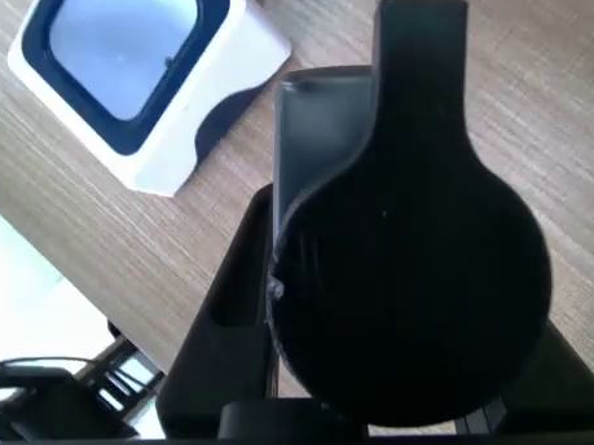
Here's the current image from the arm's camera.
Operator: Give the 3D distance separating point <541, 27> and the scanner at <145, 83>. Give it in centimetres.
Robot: approx. 18.9 centimeters
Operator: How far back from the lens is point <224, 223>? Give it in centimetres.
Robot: approx. 24.1 centimeters
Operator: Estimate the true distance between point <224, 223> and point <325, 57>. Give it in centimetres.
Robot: approx. 10.6 centimeters
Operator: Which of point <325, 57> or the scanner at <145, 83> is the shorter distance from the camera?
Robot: the scanner at <145, 83>
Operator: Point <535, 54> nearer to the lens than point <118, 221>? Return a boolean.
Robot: true
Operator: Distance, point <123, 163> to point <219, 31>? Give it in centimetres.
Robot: approx. 7.2 centimeters
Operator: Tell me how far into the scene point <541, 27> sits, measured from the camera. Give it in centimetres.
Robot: approx. 20.0 centimeters
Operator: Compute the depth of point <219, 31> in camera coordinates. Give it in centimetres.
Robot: approx. 17.5 centimeters
